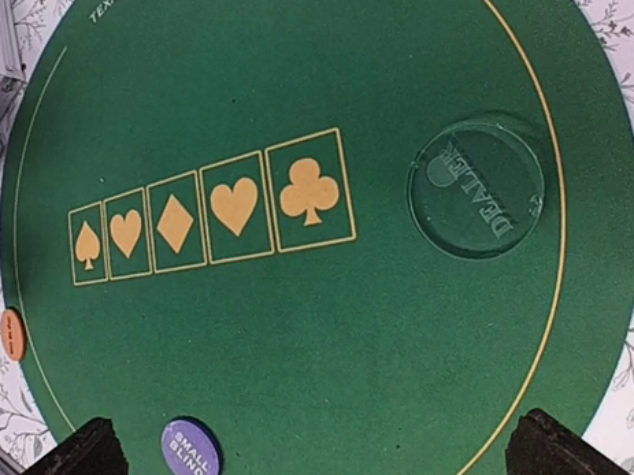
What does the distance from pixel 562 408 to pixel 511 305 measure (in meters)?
0.05

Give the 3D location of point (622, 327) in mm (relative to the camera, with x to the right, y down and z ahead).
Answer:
(129, 40, 167)

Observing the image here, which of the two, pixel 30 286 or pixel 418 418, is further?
pixel 30 286

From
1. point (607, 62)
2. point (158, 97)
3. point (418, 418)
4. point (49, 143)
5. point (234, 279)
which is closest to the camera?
point (607, 62)

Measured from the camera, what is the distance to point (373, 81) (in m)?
0.22

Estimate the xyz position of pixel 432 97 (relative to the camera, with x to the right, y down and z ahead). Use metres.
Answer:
(0.053, -0.064, 0.204)

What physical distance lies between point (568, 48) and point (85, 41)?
34.0cm

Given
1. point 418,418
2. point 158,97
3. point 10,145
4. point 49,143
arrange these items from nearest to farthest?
1. point 418,418
2. point 158,97
3. point 49,143
4. point 10,145

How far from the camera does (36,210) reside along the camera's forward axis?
342mm

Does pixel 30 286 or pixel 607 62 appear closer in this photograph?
pixel 607 62

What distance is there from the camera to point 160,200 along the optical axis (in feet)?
0.90

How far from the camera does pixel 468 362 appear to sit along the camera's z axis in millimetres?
196

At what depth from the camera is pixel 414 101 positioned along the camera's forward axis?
20.7cm

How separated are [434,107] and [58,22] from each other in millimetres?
345

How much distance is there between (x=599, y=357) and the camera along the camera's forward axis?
0.561 ft

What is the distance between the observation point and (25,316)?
0.35 m

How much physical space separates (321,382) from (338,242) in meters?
0.07

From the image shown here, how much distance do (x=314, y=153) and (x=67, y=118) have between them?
0.734ft

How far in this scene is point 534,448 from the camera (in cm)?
8.7

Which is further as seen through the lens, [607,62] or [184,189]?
[184,189]

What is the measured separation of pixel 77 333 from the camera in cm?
31.4

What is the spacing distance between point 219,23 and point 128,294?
18.2cm

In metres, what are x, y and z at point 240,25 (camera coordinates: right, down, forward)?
(-0.045, -0.124, 0.251)
